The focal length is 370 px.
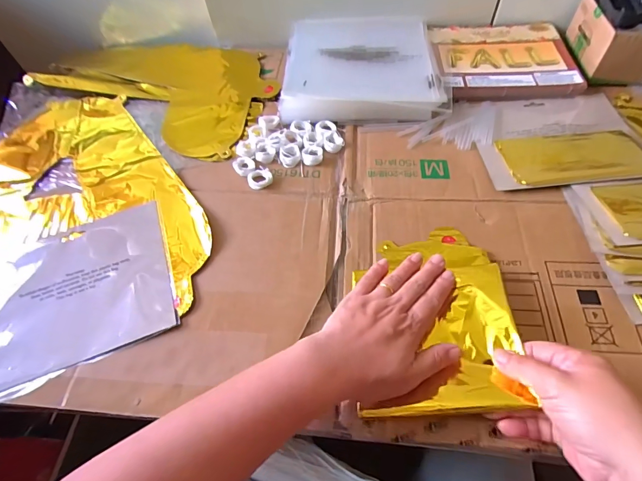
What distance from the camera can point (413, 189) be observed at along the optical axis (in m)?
0.434

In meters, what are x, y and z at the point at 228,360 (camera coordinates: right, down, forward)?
(-0.087, 0.112, 0.342)

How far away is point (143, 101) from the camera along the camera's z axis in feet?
1.887

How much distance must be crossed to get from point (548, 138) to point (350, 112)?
0.829 feet

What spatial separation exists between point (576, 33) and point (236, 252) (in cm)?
60.1

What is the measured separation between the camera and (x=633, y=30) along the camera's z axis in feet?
1.515

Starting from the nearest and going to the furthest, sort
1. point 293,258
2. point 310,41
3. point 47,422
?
point 293,258, point 310,41, point 47,422

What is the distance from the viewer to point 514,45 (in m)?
0.556

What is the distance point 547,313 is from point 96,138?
2.026 ft

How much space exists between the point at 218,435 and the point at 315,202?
0.272 metres

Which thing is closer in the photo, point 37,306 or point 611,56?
point 37,306

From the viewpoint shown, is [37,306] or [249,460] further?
[37,306]

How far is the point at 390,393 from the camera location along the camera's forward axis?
11.30 inches

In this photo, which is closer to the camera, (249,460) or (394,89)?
(249,460)

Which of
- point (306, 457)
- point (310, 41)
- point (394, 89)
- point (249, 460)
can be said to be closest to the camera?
point (249, 460)

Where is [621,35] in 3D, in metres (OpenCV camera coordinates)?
(0.382, -0.260, 0.464)

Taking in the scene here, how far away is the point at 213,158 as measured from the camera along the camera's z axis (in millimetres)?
491

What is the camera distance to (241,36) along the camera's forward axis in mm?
645

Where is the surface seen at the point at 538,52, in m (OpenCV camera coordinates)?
(0.322, -0.278, 0.542)

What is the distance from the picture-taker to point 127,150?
0.530 m

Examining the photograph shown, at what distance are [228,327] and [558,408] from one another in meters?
0.277

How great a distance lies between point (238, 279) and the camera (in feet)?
1.260

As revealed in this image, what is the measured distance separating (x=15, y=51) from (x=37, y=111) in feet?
1.282
